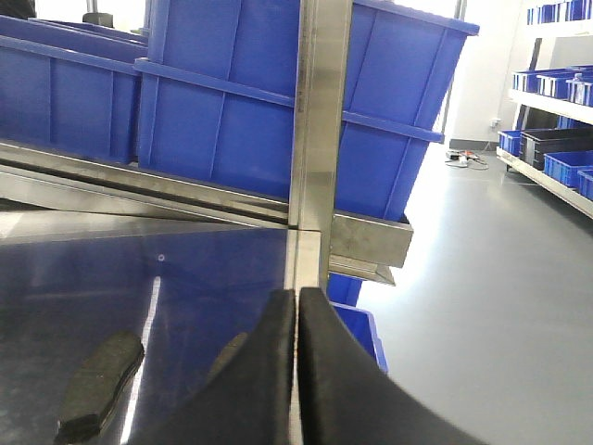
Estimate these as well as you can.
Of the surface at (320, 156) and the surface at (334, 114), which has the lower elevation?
the surface at (320, 156)
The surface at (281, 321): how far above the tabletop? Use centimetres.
~19.2 cm
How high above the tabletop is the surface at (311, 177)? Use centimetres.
~8.0 cm
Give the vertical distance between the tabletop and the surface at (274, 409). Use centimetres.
~19.9 cm
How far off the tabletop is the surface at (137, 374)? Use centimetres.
~0.0 cm
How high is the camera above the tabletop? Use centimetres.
~25.1 cm
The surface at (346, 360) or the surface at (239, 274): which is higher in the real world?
the surface at (346, 360)
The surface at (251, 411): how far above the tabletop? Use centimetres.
~20.0 cm
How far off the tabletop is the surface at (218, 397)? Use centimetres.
~19.8 cm
